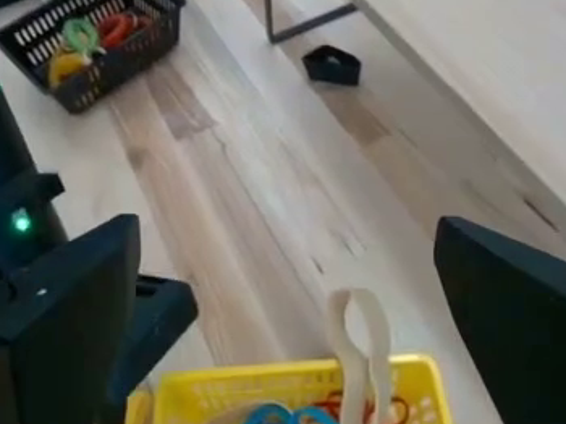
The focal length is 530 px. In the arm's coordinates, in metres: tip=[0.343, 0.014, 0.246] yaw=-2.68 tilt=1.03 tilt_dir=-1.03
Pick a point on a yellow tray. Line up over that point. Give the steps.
Yellow tray: at (287, 395)
Spot straight below the gripper: (307, 379)
Offset right in the picture ~ -0.014 m
Offset up in the picture ~ 0.021 m, after correcting for the viewing angle (in raw pixels, the point is below the landing spot)
Picture right, in the arm's axes = (cos(yaw), sin(yaw)) = (cos(-2.68), sin(-2.68)) = (-0.895, -0.445)
Picture up, in the arm's axes = (-sin(yaw), cos(yaw)) = (0.445, -0.895)
Move = offset right * picture right + offset up * picture up = -0.014 * (-0.895, -0.445) + 0.021 * (0.445, -0.895) = (0.022, -0.013) m
Goal = tip + move = (0.343, 0.014) + (0.022, -0.013) = (0.365, 0.001) m
Distance to move = sqrt(0.022**2 + (-0.013)**2) = 0.026 m
Already lined up (within 0.02 m)? 0.026 >= 0.02, so no
